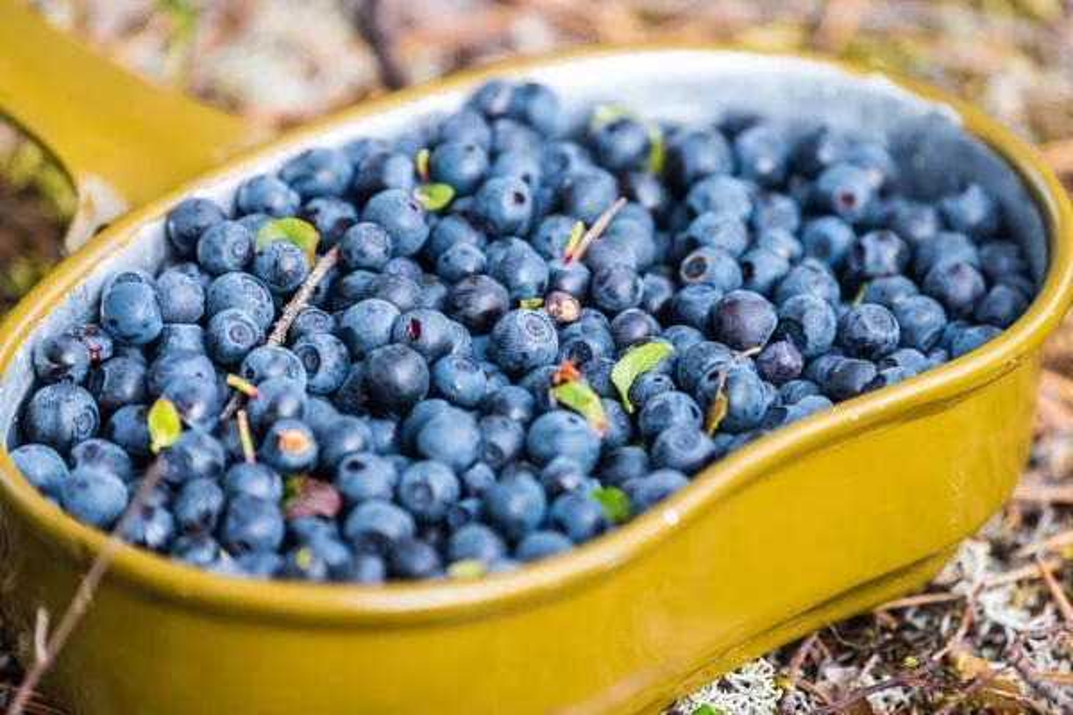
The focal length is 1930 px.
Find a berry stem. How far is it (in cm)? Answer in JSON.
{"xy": [290, 317], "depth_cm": 23.3}
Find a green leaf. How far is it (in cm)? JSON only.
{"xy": [637, 367], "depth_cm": 22.7}
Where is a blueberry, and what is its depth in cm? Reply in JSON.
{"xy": [61, 417], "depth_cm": 22.0}
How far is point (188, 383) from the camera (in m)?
0.22
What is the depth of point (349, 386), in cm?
22.3
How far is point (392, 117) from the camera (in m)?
0.27
